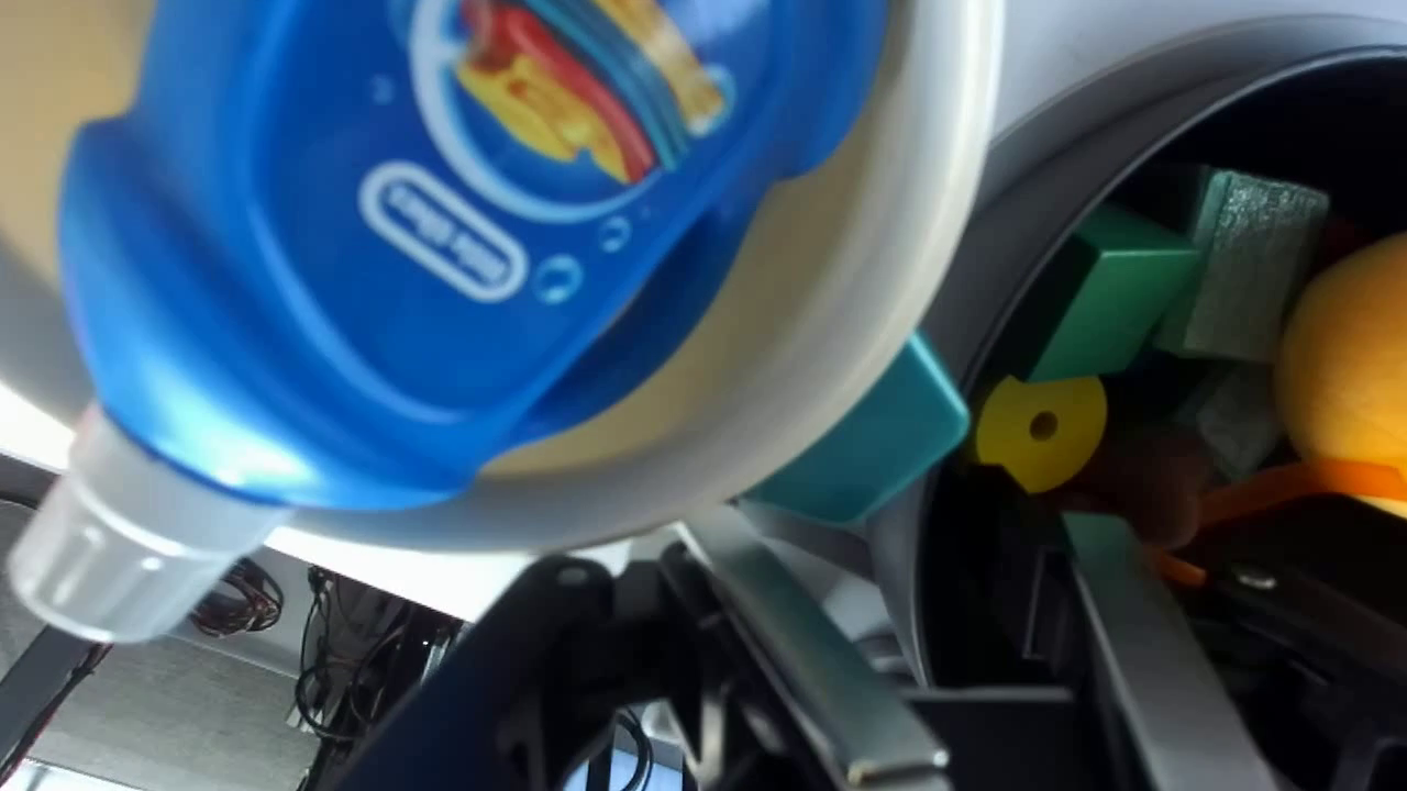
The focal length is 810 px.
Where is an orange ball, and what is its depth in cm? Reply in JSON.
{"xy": [1341, 369], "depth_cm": 16.2}
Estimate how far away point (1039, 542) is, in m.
0.163
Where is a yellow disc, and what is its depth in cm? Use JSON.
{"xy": [1038, 435], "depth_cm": 19.4}
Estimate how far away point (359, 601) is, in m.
1.648
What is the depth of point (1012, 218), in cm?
15.7
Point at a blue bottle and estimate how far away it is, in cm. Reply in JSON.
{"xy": [412, 196], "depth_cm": 7.7}
